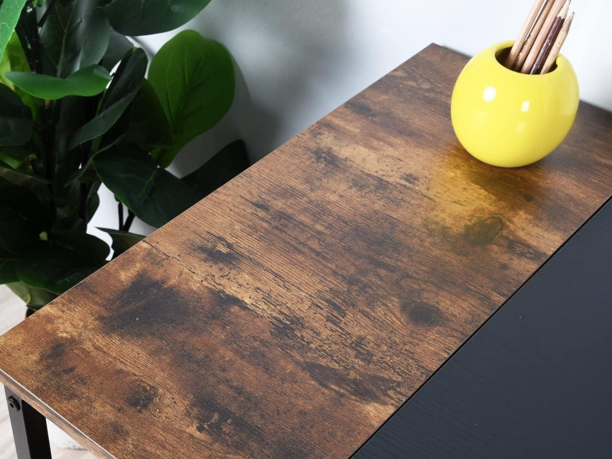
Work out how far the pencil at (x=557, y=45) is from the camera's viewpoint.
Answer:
925 mm
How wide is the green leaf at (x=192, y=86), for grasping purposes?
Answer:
90 mm
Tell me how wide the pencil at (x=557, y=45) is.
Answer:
8 mm
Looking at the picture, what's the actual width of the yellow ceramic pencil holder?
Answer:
102 mm
